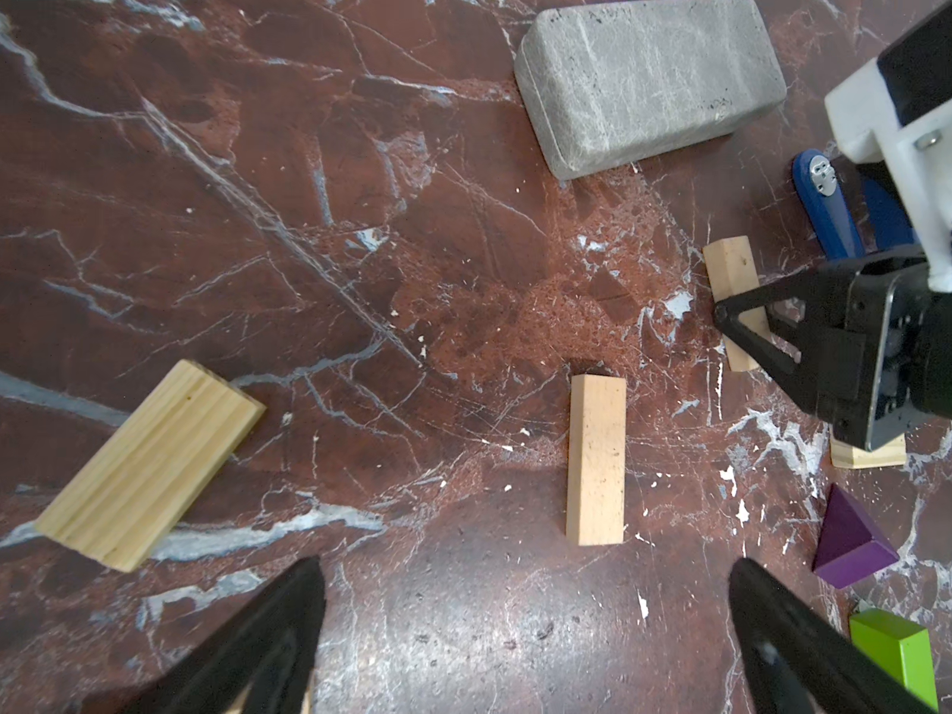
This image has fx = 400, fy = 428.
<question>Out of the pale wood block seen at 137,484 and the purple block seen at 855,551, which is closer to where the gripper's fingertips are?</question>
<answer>the pale wood block</answer>
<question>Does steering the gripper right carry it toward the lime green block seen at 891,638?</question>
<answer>yes</answer>
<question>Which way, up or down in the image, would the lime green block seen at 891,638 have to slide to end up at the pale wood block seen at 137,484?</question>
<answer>up</answer>
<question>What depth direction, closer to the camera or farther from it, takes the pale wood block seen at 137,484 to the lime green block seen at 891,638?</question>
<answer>farther</answer>
